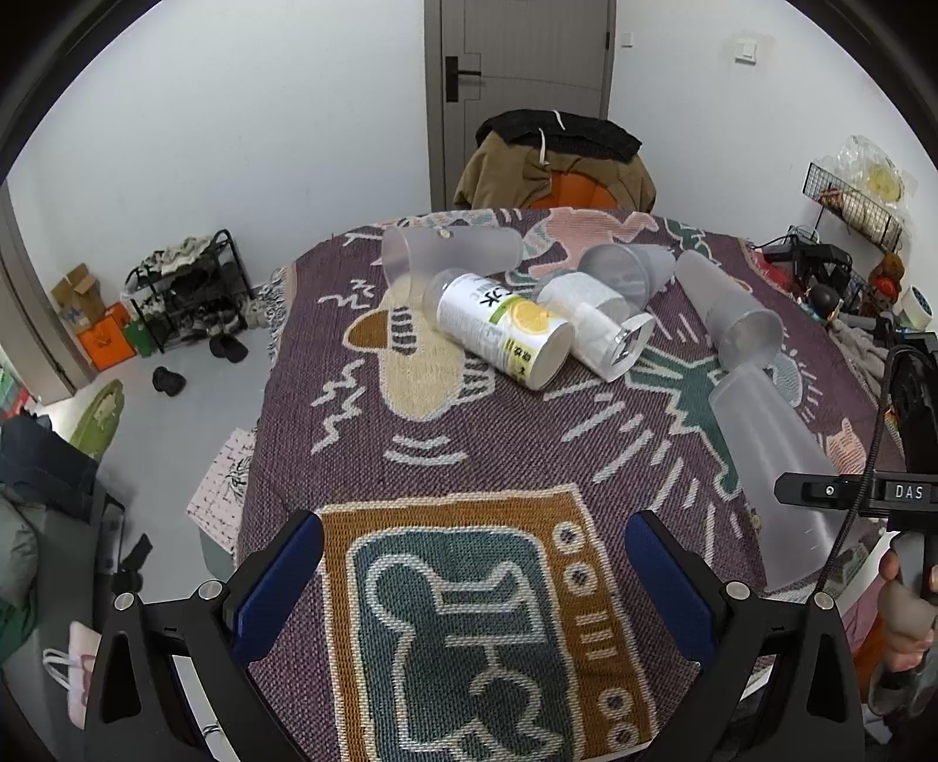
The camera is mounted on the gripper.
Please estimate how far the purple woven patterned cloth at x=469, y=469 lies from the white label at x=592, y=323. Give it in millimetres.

around 154 millimetres

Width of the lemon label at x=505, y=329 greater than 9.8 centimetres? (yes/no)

no

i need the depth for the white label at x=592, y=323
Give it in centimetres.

around 28.0 centimetres

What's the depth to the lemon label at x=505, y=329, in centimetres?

around 27.2 centimetres

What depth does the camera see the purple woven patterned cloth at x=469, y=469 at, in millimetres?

around 253 millimetres

